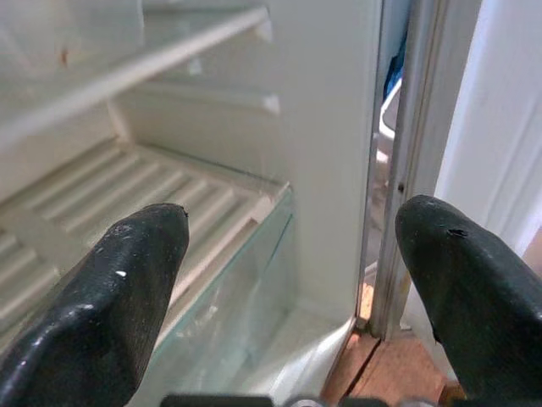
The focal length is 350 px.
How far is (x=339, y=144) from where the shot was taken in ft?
0.968

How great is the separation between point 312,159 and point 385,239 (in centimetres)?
11.3

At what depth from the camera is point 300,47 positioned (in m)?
0.253

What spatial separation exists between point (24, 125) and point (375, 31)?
20.3 cm

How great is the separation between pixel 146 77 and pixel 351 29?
0.446ft

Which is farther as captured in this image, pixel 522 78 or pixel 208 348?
pixel 208 348

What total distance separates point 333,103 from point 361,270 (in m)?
0.206

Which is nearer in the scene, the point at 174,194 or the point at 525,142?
the point at 525,142

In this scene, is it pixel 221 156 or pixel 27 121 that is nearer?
pixel 27 121

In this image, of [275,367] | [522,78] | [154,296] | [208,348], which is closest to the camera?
[154,296]

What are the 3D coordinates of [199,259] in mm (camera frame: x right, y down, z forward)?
(-59, 46, 279)

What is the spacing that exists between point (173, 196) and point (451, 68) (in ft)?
0.850

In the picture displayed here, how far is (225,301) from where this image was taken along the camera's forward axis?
0.316 metres

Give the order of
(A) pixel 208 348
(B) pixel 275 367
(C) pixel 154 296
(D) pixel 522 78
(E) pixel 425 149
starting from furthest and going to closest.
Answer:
1. (B) pixel 275 367
2. (A) pixel 208 348
3. (E) pixel 425 149
4. (D) pixel 522 78
5. (C) pixel 154 296

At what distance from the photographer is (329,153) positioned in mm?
306

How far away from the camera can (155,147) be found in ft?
1.396

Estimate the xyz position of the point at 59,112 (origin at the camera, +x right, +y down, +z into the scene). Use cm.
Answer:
(-9.8, -4.1, 15.9)

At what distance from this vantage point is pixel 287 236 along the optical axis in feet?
1.263

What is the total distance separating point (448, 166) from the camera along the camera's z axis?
0.261 metres

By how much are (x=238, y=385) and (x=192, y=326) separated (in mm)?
183

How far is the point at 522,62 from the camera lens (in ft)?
0.599

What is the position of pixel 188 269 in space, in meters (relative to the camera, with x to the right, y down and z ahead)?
(-0.066, 0.052, 0.272)

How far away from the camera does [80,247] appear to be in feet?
0.984
